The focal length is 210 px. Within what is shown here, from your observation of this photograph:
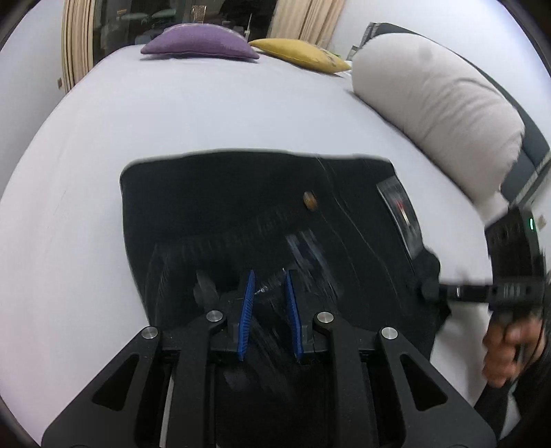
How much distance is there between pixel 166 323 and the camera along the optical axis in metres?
0.100

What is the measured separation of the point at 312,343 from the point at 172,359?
2.09 inches

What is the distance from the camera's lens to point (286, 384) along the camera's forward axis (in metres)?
0.090

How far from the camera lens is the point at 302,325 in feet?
0.256

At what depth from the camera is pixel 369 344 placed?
69 mm

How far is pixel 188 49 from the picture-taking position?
1.482 feet

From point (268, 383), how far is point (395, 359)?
0.225ft

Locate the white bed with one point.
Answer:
(206, 114)

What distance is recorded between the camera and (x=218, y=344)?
68 millimetres

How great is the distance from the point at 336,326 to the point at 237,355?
39mm

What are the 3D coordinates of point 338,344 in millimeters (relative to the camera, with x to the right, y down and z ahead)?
(24, 43, 65)

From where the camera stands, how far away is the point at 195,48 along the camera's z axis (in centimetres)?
46.0

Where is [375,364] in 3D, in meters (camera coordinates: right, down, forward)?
(0.039, 0.053, 0.061)

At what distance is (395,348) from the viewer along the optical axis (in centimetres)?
5.9
